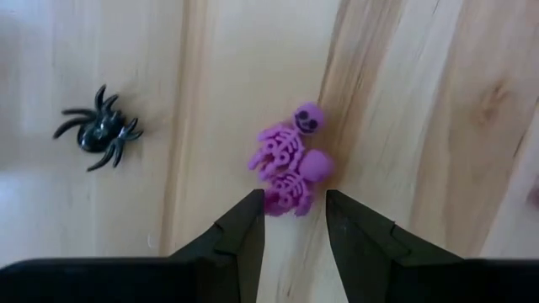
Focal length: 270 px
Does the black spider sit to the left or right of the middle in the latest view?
left

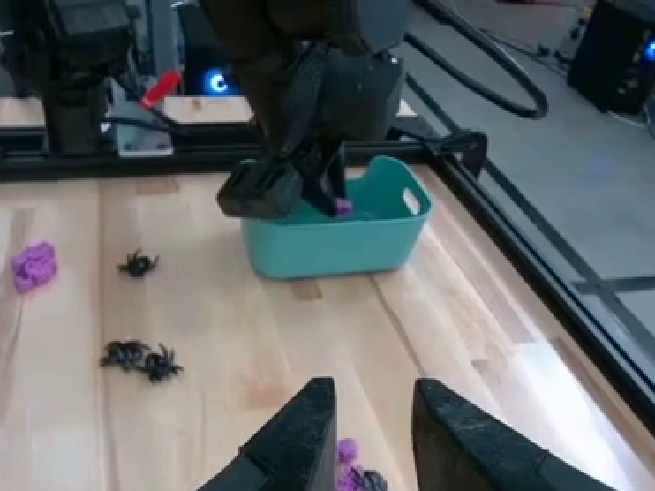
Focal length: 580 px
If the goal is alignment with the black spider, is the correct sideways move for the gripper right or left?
left

